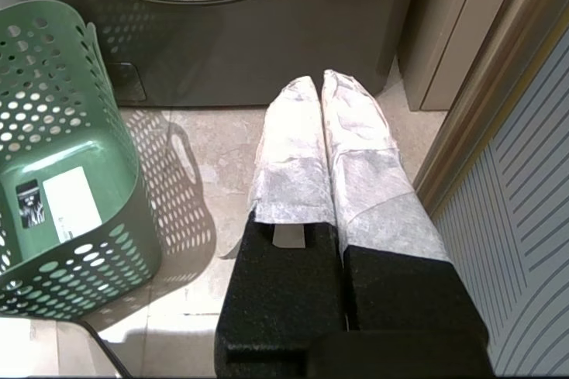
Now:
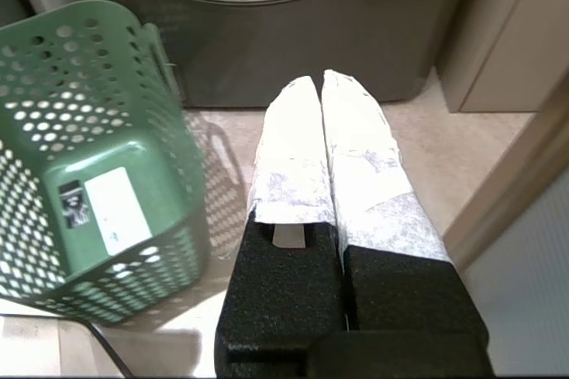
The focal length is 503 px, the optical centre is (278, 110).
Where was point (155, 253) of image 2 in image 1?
[91, 250]
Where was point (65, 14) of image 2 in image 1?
[13, 13]
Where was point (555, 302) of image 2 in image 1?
[479, 300]
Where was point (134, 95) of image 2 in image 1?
[90, 95]
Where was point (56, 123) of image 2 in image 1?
[12, 123]
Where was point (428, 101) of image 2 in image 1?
[390, 99]
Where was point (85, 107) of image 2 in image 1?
[41, 106]
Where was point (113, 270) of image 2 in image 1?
[47, 268]
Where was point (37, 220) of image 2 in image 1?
out of view
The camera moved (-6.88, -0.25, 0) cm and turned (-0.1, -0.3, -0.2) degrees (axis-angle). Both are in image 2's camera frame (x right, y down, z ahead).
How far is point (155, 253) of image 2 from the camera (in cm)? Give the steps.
In image 1: (91, 250)
Lens distortion: small
Corrected for the turn = (91, 250) rotated by (0.1, 0.3, 0.2) degrees = (94, 248)
Parallax in x = 94 - 155 = -61 px
Pixels from centre = 94 - 278 = -184 px
Depth = (focal length * move right - pixels from centre * move ahead) / parallax = (503 * (-6.88) - (-184) * 0) / (-61) = (-3460.64 - 0) / (-61) = -3460.64 / (-61) = 56.7 cm
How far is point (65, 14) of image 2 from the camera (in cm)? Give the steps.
In image 1: (13, 13)
Lens distortion: small
Corrected for the turn = (13, 13) rotated by (0.1, 0.3, 0.2) degrees = (17, 11)
Parallax in x = 17 - 65 = -48 px
Pixels from centre = 17 - 278 = -261 px
Depth = (focal length * move right - pixels from centre * move ahead) / parallax = (503 * (-6.88) - (-261) * 0) / (-48) = (-3460.64 - 0) / (-48) = -3460.64 / (-48) = 72.1 cm
